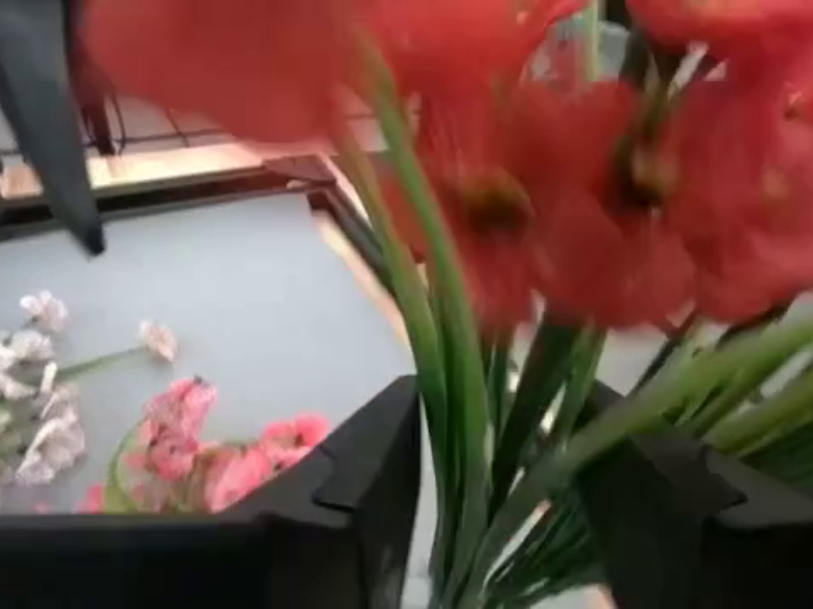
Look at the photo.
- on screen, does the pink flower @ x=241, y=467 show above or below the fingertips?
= below
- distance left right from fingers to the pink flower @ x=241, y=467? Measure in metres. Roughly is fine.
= left by 0.12
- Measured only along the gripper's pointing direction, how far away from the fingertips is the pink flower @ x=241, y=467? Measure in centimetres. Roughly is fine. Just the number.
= 14
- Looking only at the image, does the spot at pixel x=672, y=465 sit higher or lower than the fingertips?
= lower
